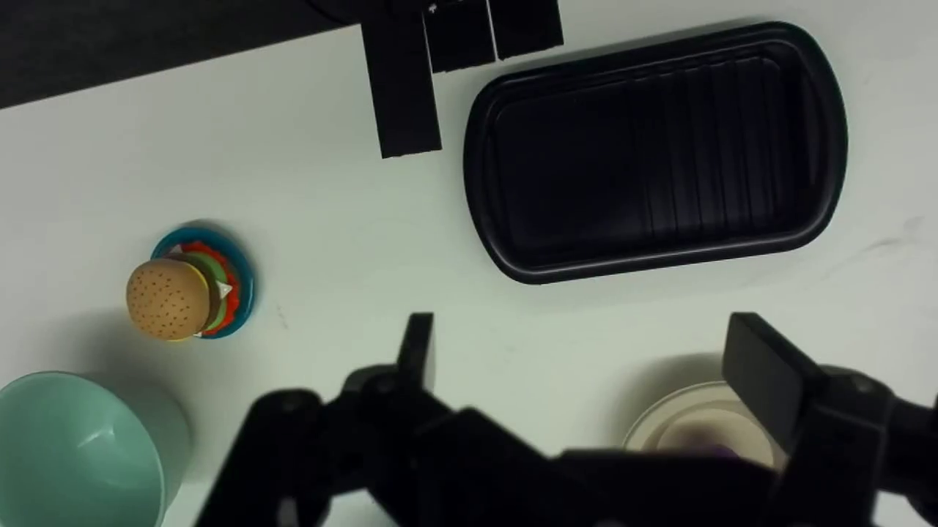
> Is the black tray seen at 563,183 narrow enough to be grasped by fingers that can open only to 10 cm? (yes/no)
No.
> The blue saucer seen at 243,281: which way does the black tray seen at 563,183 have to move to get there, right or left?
Left.
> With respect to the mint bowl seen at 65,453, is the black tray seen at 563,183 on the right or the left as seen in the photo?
Right.
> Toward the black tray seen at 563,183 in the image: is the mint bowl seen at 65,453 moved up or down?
Up.
